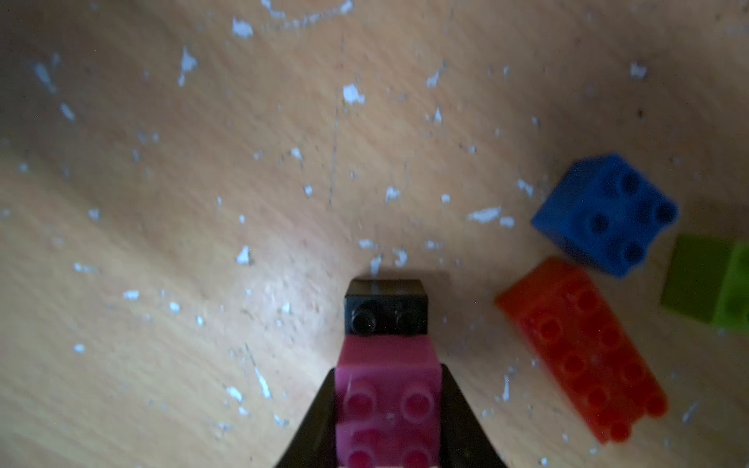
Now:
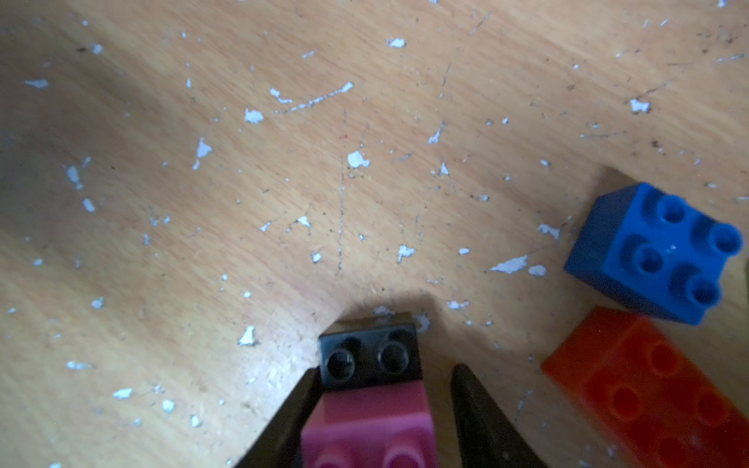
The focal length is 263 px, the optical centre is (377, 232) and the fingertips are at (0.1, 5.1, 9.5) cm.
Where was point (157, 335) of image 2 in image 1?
[158, 248]
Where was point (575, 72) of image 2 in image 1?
[586, 23]
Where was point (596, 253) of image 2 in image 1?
[559, 212]
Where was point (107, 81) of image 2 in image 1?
out of view
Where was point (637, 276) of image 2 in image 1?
[585, 236]
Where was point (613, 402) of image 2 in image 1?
[541, 329]
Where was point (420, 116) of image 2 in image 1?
[421, 53]
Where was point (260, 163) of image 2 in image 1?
[251, 86]
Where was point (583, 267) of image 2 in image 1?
[546, 223]
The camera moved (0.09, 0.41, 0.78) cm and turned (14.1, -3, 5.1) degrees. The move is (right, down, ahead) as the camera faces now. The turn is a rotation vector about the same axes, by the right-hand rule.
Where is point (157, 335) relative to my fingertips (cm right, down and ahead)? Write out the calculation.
Same point in image 1: (158, 248)
Lens distortion: small
With the camera's turn undone = (158, 248) rotated by (-14.1, 3, -5.1) degrees = (174, 333)
Disparity in x = 174 - 157 = 17 px
Pixels from centre = 174 - 377 = -203 px
Depth = (focal length × move right - pixels from centre × move ahead) / disparity = (263 × 0.09 - (-203) × 0.78) / 17 = (23.67 - (-158.34)) / 17 = 182.01 / 17 = 10.7 cm
Right of the camera ≈ -9.0 cm
Down from the camera ≈ 3.9 cm
From the fingertips = (right, down, depth) - fingertips = (-9.0, 3.9, 10.7) - (0.1, 5.1, 9.5) = (-9.1, -1.2, 1.2) cm
Would closing now pinch that exact spot? no
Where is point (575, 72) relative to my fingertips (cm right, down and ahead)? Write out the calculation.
Same point in image 1: (586, 23)
Lens distortion: small
With the camera's turn undone = (586, 23) rotated by (-14.1, 3, -5.1) degrees = (560, 92)
Disparity in y = 92 - 72 = 20 px
Pixels from centre = 92 - 232 = -140 px
Depth = (focal length × move down - pixels from centre × move ahead) / disparity = (263 × 0.41 - (-140) × 0.78) / 20 = (107.83 - (-109.2)) / 20 = 217.03 / 20 = 10.9 cm
Right of the camera ≈ 8.2 cm
Down from the camera ≈ -6.2 cm
From the fingertips = (right, down, depth) - fingertips = (8.2, -6.2, 10.9) - (0.1, 5.1, 9.5) = (8.1, -11.3, 1.4) cm
Would closing now pinch that exact spot? no
